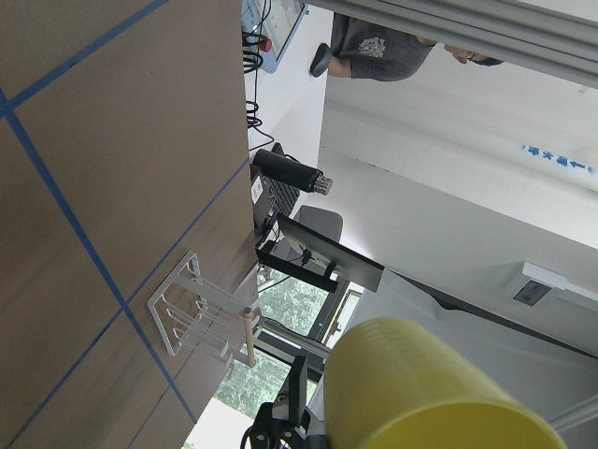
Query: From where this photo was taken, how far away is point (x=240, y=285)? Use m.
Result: 1.207m
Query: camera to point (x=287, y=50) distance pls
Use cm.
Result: 113.6cm
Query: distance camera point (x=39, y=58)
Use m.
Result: 0.402m
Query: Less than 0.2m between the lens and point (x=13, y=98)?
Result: nope
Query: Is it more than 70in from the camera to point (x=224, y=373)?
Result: nope
